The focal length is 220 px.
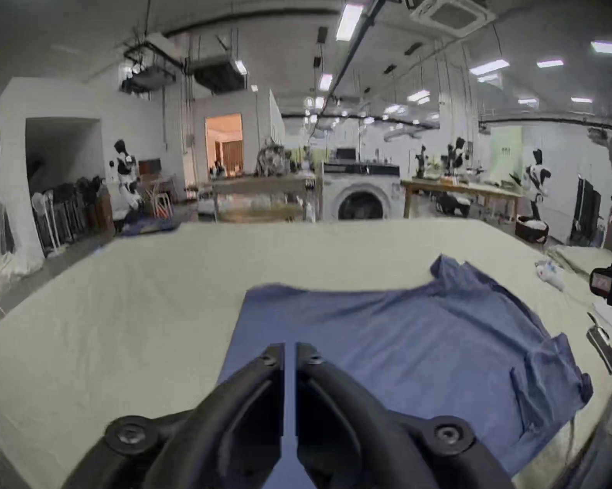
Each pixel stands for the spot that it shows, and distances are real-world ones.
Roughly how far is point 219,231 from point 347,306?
0.68m

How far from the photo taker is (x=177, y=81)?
13.857ft

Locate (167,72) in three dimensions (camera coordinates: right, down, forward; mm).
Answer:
(-3335, -4388, 3646)

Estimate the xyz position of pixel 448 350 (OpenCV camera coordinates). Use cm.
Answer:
(25.5, 18.3, 30.9)

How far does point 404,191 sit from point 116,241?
1867 mm

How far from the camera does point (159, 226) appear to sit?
84.6 cm

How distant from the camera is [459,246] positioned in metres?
0.74

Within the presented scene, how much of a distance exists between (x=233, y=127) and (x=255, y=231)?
6.26 metres

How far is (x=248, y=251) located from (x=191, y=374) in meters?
0.47

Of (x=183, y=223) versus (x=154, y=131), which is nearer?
(x=183, y=223)

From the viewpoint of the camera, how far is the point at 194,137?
545.0 centimetres

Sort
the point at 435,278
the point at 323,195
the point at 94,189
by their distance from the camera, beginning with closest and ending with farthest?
the point at 435,278, the point at 323,195, the point at 94,189

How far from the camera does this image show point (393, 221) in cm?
105.0

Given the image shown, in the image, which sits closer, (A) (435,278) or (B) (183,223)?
(A) (435,278)

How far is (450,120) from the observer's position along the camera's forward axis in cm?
502.1

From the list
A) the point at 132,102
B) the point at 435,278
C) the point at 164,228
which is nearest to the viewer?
the point at 435,278

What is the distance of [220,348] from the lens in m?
0.32

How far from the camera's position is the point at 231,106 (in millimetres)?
5316

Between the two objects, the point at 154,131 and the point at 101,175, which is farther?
the point at 154,131

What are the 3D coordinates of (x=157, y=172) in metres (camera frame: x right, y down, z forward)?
(-3.630, -1.821, 4.435)

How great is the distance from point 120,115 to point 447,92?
28.872ft

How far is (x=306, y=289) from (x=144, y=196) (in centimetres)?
455.2

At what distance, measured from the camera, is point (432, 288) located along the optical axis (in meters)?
0.46
